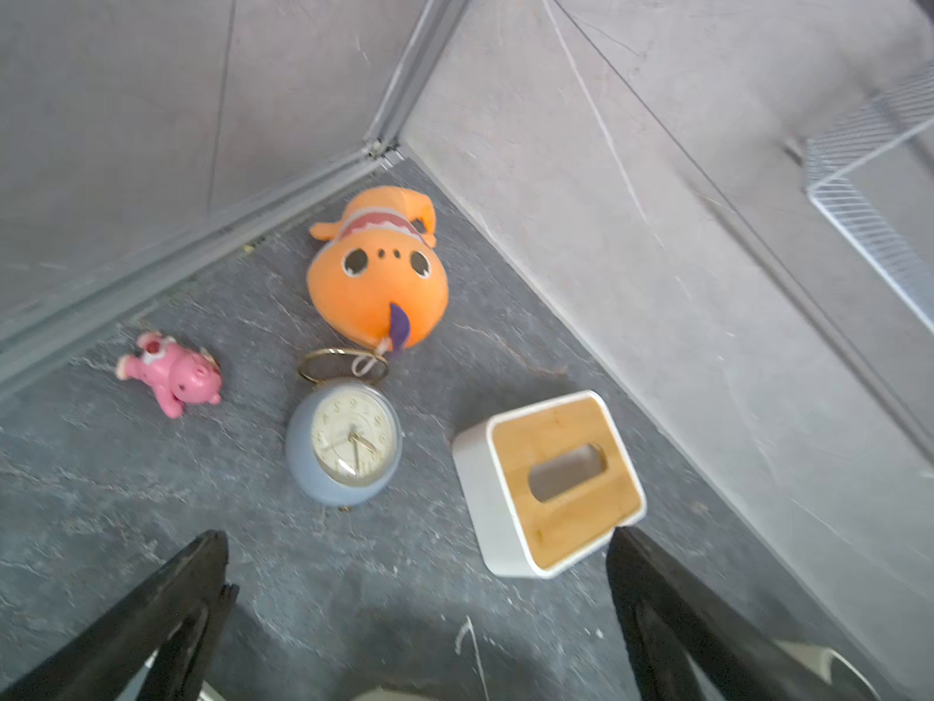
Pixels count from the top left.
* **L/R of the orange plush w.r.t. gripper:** left
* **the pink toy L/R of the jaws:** left
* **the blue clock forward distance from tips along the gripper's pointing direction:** 158 millimeters
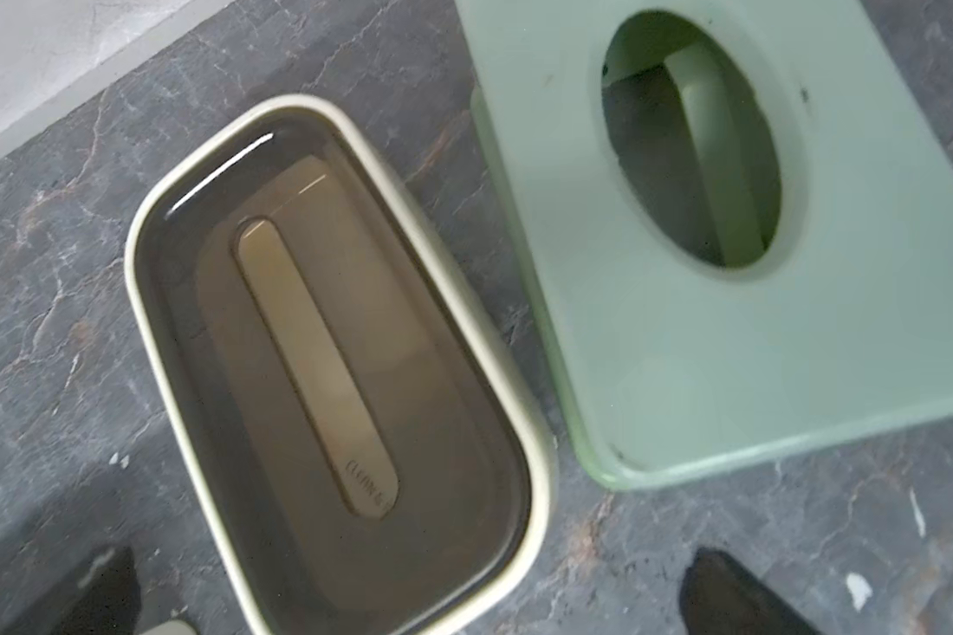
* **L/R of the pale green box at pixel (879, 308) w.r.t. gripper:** right
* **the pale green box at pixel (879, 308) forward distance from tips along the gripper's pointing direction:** 63 millimeters
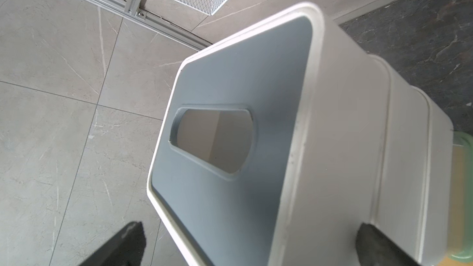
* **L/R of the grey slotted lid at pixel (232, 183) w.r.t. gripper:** left
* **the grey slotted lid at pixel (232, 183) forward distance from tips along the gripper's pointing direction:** 25 millimeters
